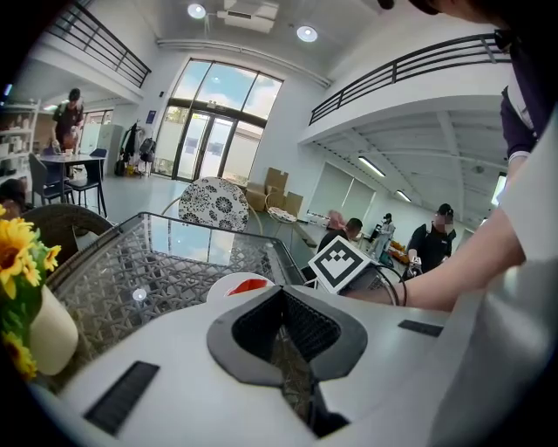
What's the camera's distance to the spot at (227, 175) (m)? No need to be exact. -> around 3.84 meters
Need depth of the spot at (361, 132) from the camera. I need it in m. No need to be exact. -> around 2.25 meters
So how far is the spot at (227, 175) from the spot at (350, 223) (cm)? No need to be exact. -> around 374 centimeters
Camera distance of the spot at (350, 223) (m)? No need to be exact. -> around 1.46 meters
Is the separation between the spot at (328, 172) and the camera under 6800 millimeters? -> yes
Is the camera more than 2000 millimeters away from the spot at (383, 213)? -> yes
